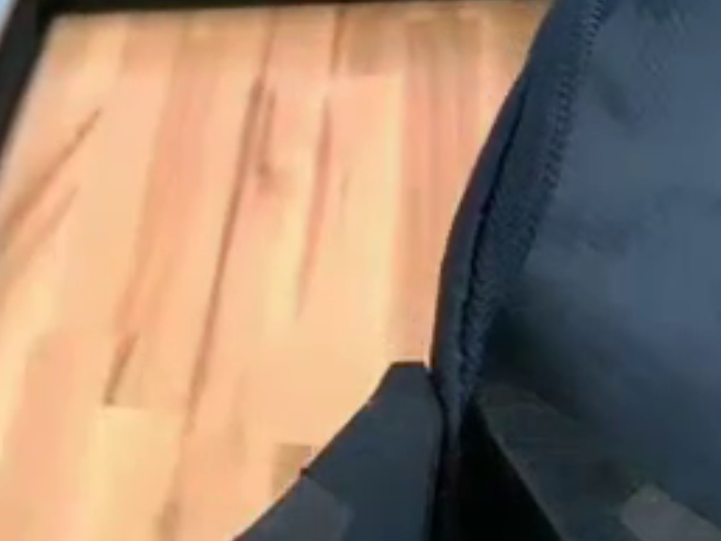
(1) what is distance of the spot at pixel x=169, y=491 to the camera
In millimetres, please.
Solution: About 421 mm
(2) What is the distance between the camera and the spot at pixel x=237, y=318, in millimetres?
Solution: About 466 mm
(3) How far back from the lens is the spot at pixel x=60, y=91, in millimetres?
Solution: About 572 mm
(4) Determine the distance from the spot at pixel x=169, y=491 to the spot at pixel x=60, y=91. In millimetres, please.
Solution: About 282 mm
